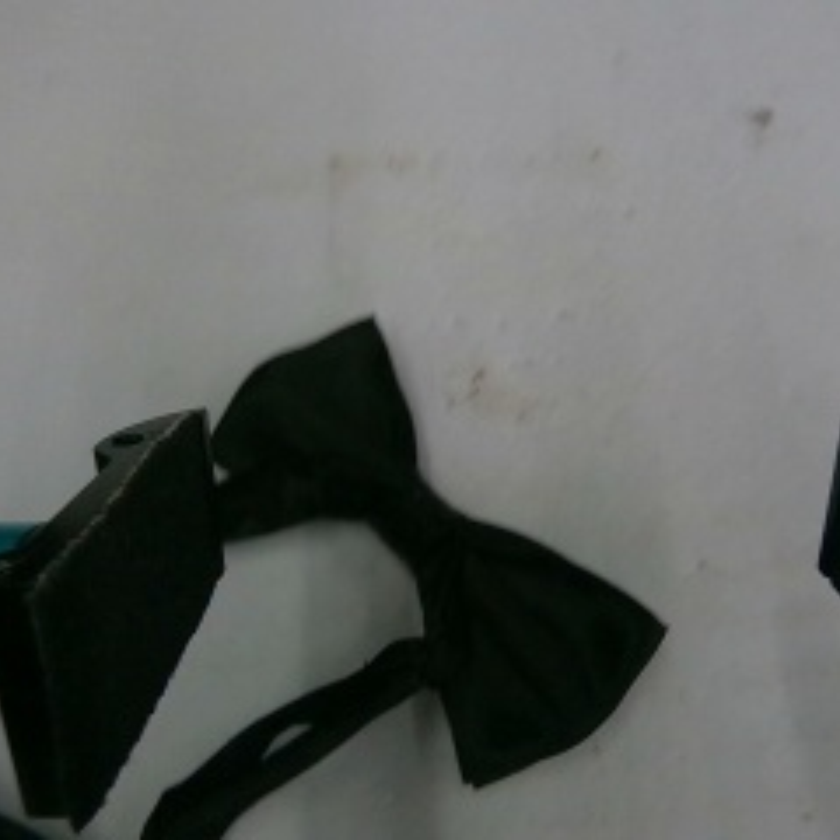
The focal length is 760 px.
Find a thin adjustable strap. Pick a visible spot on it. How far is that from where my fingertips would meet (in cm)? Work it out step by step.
Where the fingertips would meet: at (500, 477), depth ≈ 11.2 cm
Thin adjustable strap: at (257, 761), depth ≈ 13.7 cm
Forward = object depth - fingertip depth = 13.7 - 11.2 = 2.5 cm
Right of the fingertips ≈ -4.2 cm
Down from the fingertips ≈ 5.3 cm
Straight-line distance = sqrt(forward^2 + right^2 + down^2) = sqrt(2.5^2 + (-4.2)^2 + 5.3^2) = 7.2 cm
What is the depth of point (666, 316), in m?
0.187
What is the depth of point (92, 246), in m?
0.193
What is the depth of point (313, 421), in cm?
16.0
